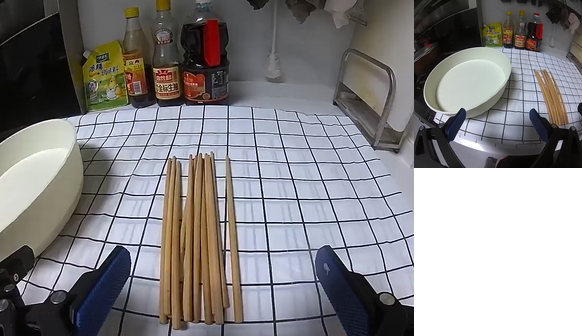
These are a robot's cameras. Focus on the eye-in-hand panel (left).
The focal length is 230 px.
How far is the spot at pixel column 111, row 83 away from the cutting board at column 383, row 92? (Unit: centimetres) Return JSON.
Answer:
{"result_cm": 61.4}
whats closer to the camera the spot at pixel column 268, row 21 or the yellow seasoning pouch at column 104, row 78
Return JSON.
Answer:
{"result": "spot at pixel column 268, row 21"}
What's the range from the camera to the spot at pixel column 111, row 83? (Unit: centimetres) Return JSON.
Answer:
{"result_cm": 53.0}
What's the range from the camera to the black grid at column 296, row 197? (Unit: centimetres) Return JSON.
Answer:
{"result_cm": 28.6}
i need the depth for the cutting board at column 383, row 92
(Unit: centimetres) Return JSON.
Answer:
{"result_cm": 32.5}
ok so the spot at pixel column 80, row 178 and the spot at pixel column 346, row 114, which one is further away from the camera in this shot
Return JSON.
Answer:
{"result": "spot at pixel column 346, row 114"}
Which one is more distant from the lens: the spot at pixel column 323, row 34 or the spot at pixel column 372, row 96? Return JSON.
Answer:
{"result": "spot at pixel column 323, row 34"}
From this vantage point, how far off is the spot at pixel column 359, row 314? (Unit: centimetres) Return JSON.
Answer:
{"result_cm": 5.4}
